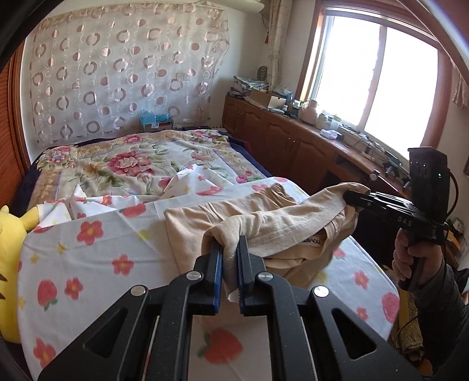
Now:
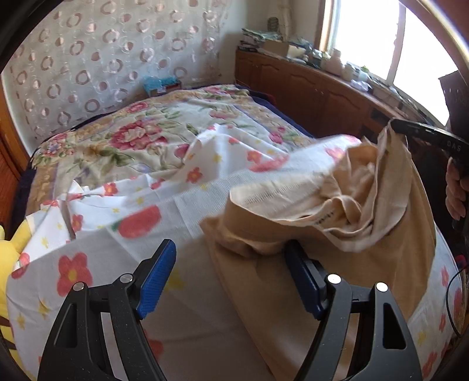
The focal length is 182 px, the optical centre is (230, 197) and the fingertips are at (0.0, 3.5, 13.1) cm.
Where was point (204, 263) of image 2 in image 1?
[163, 230]
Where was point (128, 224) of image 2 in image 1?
[127, 211]
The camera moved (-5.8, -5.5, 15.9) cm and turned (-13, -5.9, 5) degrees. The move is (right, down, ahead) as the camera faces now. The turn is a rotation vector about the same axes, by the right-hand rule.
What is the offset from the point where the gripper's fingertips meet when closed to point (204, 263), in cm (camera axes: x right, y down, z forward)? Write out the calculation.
In image 1: (163, 230)
Lens distortion: small
Corrected for the turn = (163, 230) rotated by (13, 5.9, -5) degrees = (186, 193)
Shift in y = 193 - 263 = -70 px
Pixels from centre = 193 - 197 = -4 px
Depth = (focal length * move down - pixels from centre * move ahead) / shift = (182 * (-5.5) - (-4) * 15.9) / (-70) = (-1001 - (-63.6)) / (-70) = -937.4 / (-70) = 13.4 cm
Right of the camera: about -2.0 cm
Down from the camera: about 5.2 cm
From the fingertips = (right, down, depth) - fingertips = (-2.0, 5.2, 13.4) - (0.0, 3.5, 13.1) = (-2.0, 1.7, 0.3) cm
Would closing now pinch that exact spot? maybe
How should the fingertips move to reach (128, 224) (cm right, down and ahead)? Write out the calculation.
In image 1: (127, 211)
Lens distortion: noticeable, but triangulation still works here
Corrected for the turn = (127, 211) rotated by (13, 5.9, -5) degrees = (150, 178)
Shift in y = 178 - 224 = -46 px
Pixels from centre = 178 - 197 = -19 px
Depth = (focal length * move down - pixels from centre * move ahead) / shift = (182 * (-5.5) - (-19) * 15.9) / (-46) = (-1001 - (-302.1)) / (-46) = -698.9 / (-46) = 15.2 cm
Right of the camera: about -9.7 cm
Down from the camera: about 2.6 cm
From the fingertips = (right, down, depth) - fingertips = (-9.7, 2.6, 15.2) - (0.0, 3.5, 13.1) = (-9.7, -0.9, 2.1) cm
Would closing now pinch that exact spot? no
